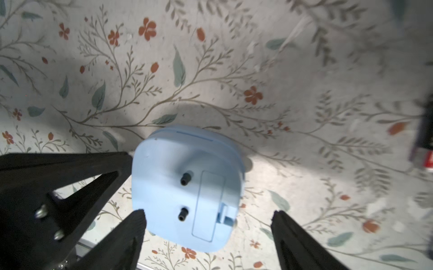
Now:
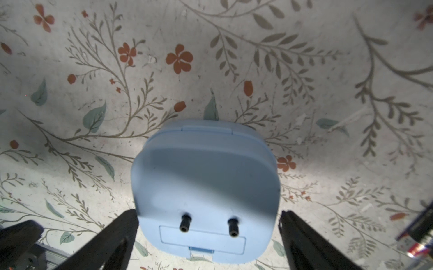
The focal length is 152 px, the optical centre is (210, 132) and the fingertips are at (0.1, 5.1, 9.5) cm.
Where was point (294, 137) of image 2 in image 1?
[251, 66]
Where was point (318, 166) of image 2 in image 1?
[284, 89]
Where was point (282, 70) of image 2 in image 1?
[222, 10]
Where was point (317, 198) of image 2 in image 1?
[297, 127]
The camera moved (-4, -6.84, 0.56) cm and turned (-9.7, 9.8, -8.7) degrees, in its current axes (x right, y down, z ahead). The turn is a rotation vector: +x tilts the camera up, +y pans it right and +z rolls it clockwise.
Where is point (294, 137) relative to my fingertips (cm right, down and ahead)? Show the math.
In image 1: (251, 66)
Lens distortion: small
Without the rotation = (251, 66) rotated by (9.7, -9.8, 8.7) degrees = (238, 42)
Shift in y = 42 - 137 = -95 px
Pixels from centre = 42 - 132 = -90 px
Depth = (focal length * move down - pixels from centre * move ahead) / shift = (152 * (-6.84) - (-90) * 0.56) / (-95) = (-1039.68 - (-50.4)) / (-95) = -989.28 / (-95) = 10.4 cm
Right of the camera = (x - centre x) * depth / focal length = (294 - 210) * 10.4 / 152 = 5.7 cm
Down from the camera = (y - centre y) * depth / focal length = (137 - 132) * 10.4 / 152 = 0.3 cm
Offset = (right, down, depth) - fingertips = (5.7, 0.3, 10.4) - (0.1, 5.1, 9.5) = (5.6, -4.8, 0.9) cm
Between the fingers? no
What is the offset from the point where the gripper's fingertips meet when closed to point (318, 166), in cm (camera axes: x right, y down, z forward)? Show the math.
In image 1: (284, 89)
Lens distortion: small
Without the rotation = (284, 89) rotated by (9.7, -9.8, 8.7) degrees = (265, 74)
Shift in y = 74 - 166 = -92 px
Pixels from centre = 74 - 132 = -58 px
Depth = (focal length * move down - pixels from centre * move ahead) / shift = (152 * (-6.84) - (-58) * 0.56) / (-92) = (-1039.68 - (-32.48)) / (-92) = -1007.2 / (-92) = 10.9 cm
Right of the camera ≈ 7.8 cm
Down from the camera ≈ 2.3 cm
Offset = (right, down, depth) - fingertips = (7.8, 2.3, 10.9) - (0.1, 5.1, 9.5) = (7.7, -2.8, 1.4) cm
Between the fingers? no
